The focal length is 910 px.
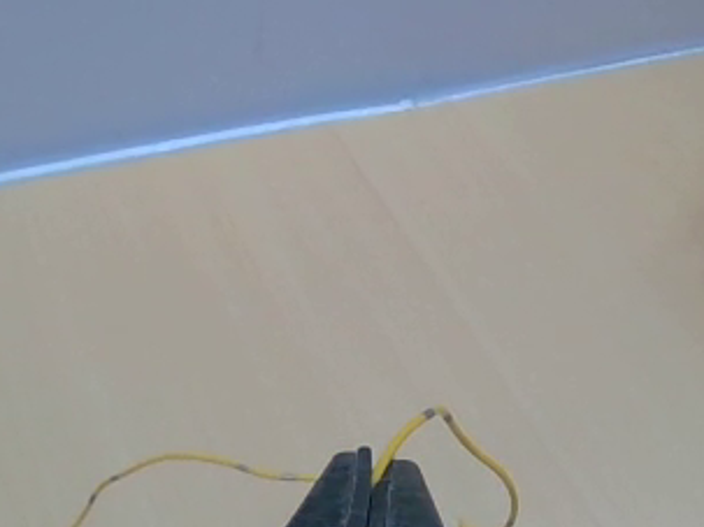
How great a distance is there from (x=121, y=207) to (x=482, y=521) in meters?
0.28

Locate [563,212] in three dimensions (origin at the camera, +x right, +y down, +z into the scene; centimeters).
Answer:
(13.5, -3.2, 57.8)

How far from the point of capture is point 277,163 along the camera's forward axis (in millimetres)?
584

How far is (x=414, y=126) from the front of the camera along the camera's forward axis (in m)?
0.63

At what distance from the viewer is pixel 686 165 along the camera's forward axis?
2.052ft

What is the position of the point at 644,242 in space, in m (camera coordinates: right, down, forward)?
(0.184, -0.013, 0.566)

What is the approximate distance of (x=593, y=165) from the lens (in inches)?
24.20

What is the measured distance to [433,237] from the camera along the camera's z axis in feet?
1.80

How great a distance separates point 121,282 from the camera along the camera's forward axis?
0.50m

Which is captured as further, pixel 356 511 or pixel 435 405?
pixel 435 405

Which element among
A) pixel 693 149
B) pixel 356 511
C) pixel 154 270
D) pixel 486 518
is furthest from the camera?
pixel 693 149

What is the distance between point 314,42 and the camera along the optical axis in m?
0.59

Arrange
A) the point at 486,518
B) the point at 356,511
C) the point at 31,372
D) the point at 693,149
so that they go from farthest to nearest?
the point at 693,149
the point at 31,372
the point at 486,518
the point at 356,511

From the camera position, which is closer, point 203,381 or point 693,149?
point 203,381

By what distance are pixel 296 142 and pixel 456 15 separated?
0.14m

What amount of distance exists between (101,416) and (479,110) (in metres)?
0.35

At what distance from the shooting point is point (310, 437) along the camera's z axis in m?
0.44

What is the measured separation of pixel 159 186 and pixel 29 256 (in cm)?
8.8

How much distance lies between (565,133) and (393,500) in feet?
1.82

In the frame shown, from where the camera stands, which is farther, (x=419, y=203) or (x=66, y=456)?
(x=419, y=203)

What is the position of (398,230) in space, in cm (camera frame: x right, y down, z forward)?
(2.8, -1.9, 55.1)

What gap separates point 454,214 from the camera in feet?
1.86

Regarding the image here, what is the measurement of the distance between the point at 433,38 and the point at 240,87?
13.6 centimetres
